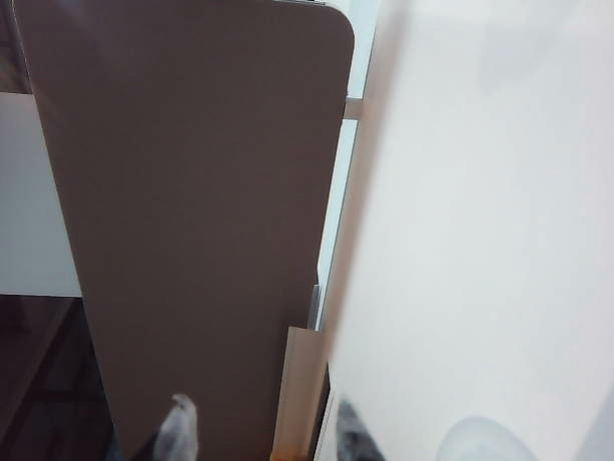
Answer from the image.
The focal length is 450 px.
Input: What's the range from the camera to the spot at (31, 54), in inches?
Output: 17.0 in
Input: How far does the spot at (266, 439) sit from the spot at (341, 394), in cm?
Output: 42.7 cm
